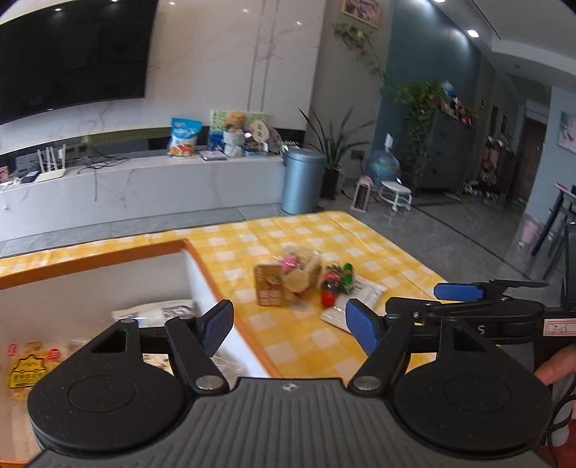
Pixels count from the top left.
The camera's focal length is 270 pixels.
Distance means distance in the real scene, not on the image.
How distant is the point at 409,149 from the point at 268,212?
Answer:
around 1.73 m
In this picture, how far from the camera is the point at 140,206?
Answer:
around 1.35 m
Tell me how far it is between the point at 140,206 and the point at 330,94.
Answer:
around 1.60 m
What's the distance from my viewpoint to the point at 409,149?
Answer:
around 2.43 m
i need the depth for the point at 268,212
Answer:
around 1.66 m
